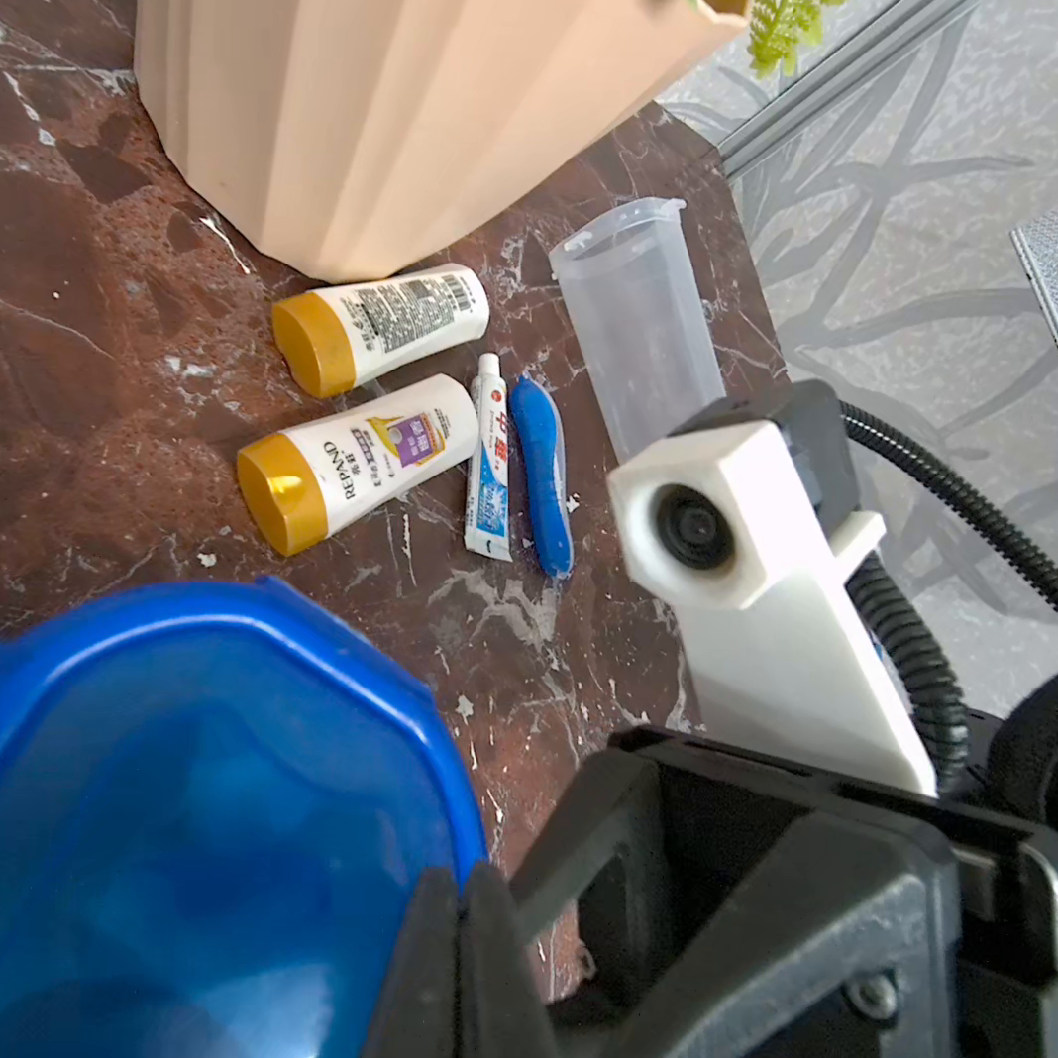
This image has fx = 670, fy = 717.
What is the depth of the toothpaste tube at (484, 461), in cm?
35.0
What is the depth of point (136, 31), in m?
0.266
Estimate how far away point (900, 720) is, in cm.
13.4
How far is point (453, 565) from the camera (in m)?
0.321
